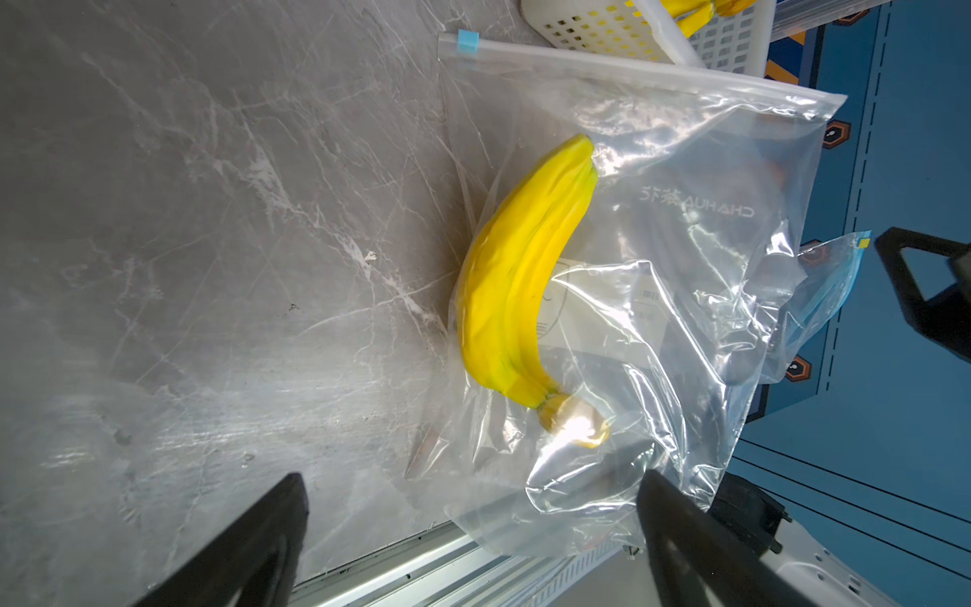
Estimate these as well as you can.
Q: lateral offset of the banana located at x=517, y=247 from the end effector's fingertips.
Looks like 1.0 inches right.
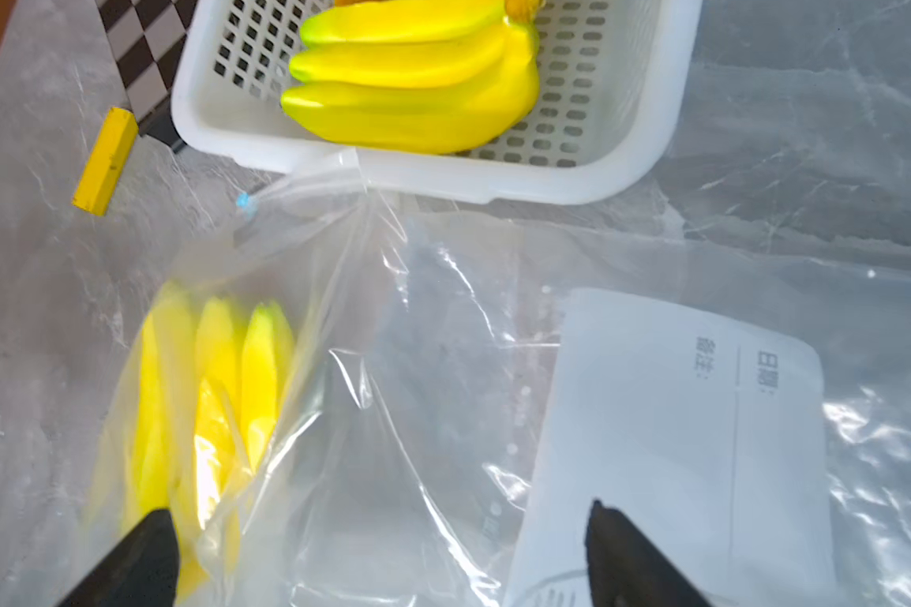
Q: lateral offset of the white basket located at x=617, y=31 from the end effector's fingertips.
Looks like 5.4 inches right.
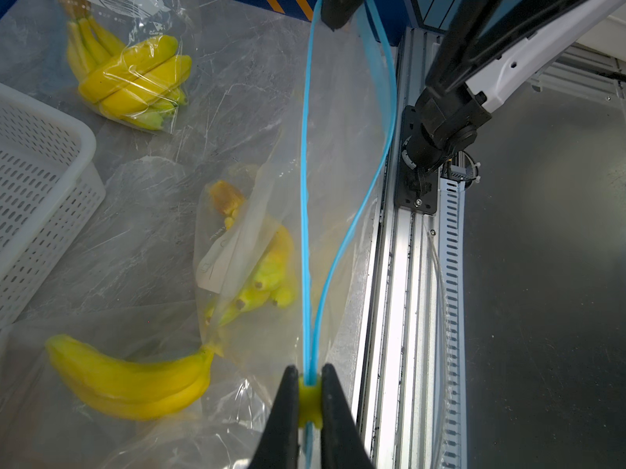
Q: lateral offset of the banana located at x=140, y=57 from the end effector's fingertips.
Looks like 9.2 inches left.
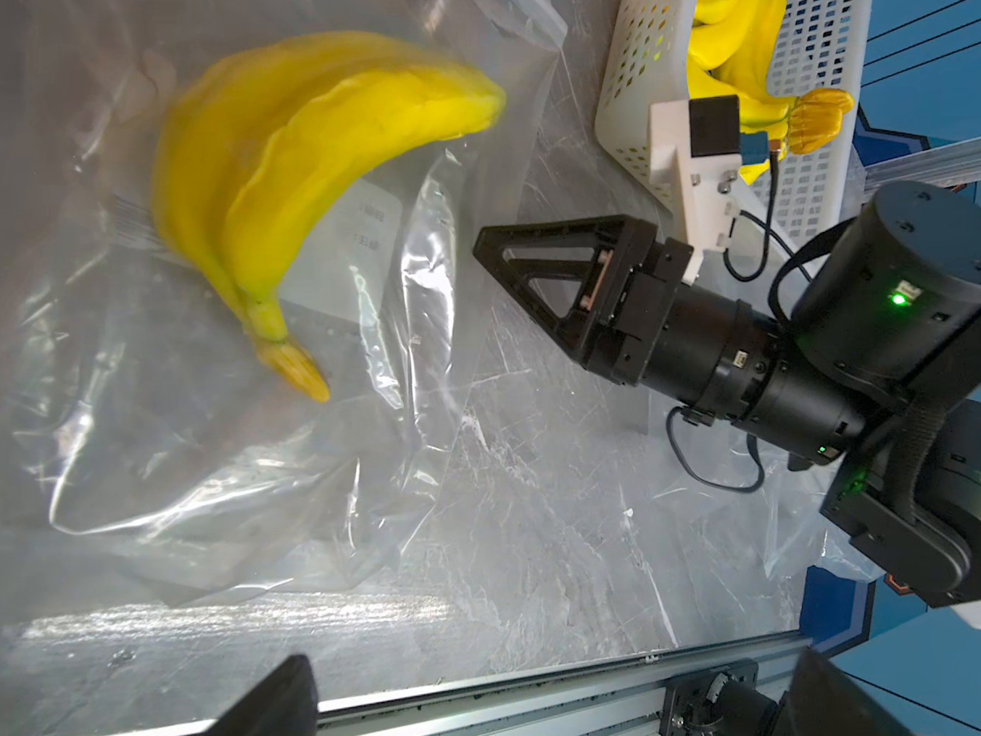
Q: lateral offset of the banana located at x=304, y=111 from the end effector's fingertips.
Looks like 3.5 inches left.
